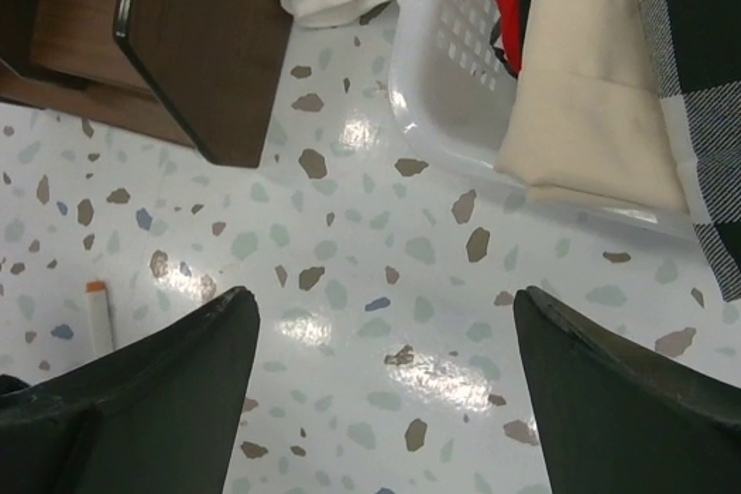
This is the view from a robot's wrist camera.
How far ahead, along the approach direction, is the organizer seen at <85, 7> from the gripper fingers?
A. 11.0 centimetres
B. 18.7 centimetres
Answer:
B.
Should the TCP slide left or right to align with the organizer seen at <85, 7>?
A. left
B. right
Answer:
A.
